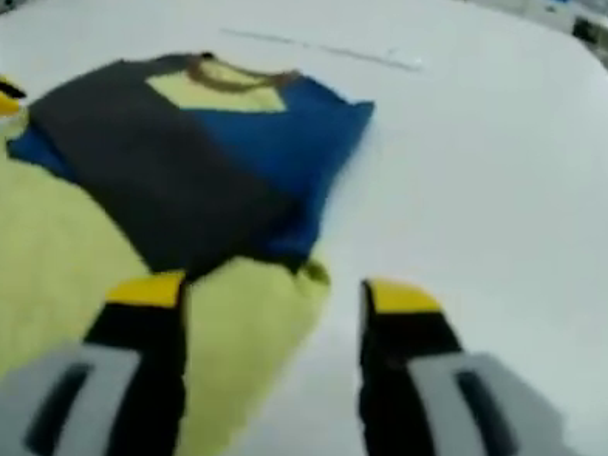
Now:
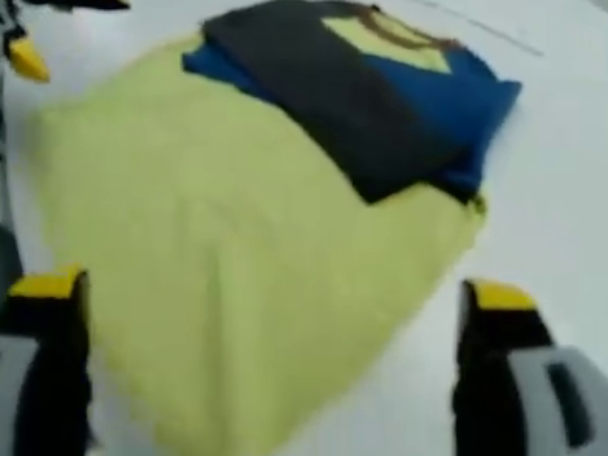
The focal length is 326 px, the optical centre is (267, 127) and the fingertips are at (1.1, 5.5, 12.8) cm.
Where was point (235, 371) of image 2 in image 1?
out of view
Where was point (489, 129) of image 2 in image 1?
[332, 165]
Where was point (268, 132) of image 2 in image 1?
[71, 217]
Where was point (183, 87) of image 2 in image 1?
[4, 175]
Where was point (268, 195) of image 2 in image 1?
[61, 292]
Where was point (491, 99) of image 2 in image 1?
[334, 130]
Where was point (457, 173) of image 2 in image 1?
[282, 237]
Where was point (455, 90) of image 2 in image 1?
[289, 129]
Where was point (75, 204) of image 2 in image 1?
out of view
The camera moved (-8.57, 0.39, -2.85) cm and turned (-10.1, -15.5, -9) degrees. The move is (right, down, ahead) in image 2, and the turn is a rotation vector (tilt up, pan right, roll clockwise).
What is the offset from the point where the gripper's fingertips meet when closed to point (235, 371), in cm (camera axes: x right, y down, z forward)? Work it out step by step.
Match in image 1: out of view, so can't triangulate
Depth ≈ 13.0 cm
Right of the camera ≈ -1.6 cm
Down from the camera ≈ 12.3 cm
From the fingertips = (right, down, depth) - fingertips = (-1.6, 12.3, 13.0) - (1.1, 5.5, 12.8) = (-2.7, 6.8, 0.2) cm
Between the fingers? no
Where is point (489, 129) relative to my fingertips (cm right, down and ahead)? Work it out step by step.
Match in image 1: (332, 165)
Lens distortion: too large to triangulate
Depth ≈ 21.1 cm
Right of the camera ≈ 17.3 cm
Down from the camera ≈ 0.1 cm
From the fingertips = (right, down, depth) - fingertips = (17.3, 0.1, 21.1) - (1.1, 5.5, 12.8) = (16.2, -5.4, 8.3) cm
Between the fingers? no
